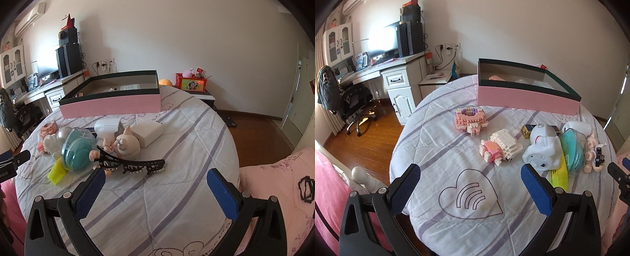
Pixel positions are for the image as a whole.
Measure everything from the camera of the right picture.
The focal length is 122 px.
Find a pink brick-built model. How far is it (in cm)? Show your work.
Position in the image: (470, 120)
Opposite edges: (454, 120), (487, 120)
Apparent size = 487 - 454 = 33 px
Physical size ≈ 5.1 cm
Distance from the camera = focal length × physical size / apparent size = 122 × 5.1 / 33 = 18.9 cm
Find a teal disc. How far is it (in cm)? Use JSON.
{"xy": [572, 151], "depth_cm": 11.9}
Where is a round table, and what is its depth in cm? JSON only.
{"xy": [432, 134], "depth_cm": 18.5}
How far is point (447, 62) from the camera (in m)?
1.25
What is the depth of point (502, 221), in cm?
9.5
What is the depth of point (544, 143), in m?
0.12
